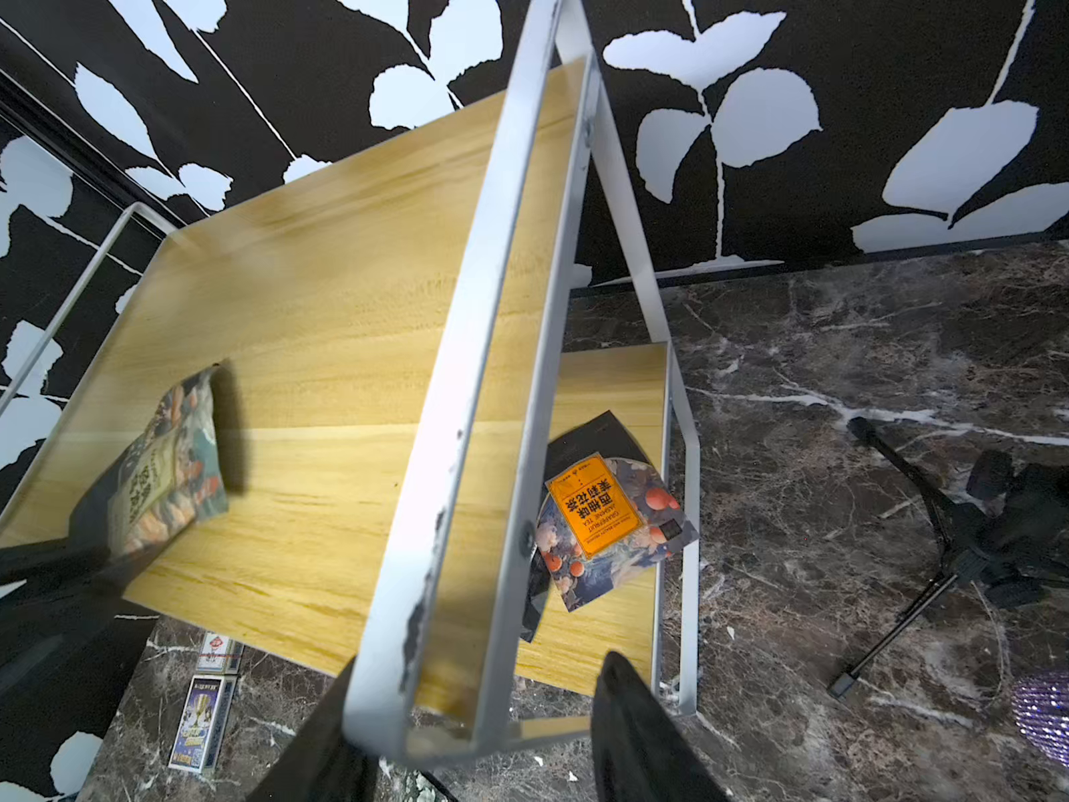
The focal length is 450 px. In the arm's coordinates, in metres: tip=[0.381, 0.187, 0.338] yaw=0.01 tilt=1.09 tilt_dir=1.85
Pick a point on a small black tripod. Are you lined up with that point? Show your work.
Small black tripod: at (993, 547)
Spot straight below the gripper: (484, 669)
Offset right in the image ~ 0.186 m
Offset up in the image ~ 0.067 m
Image right, in the arm's axes = (cos(yaw), sin(yaw)) = (cos(0.01), sin(0.01)) = (1.000, 0.010)
Image up, in the arm's axes = (-sin(yaw), cos(yaw)) = (-0.010, 1.000)
Move = offset right * image right + offset up * image up = 0.186 * (1.000, 0.010) + 0.067 * (-0.010, 1.000) = (0.185, 0.069) m
Target = tip + move = (0.381, 0.187) + (0.185, 0.069) = (0.566, 0.256) m
Length of the move = sqrt(0.185**2 + 0.069**2) = 0.197 m
Lined up (within 0.02 m)? 0.197 >= 0.02, so no
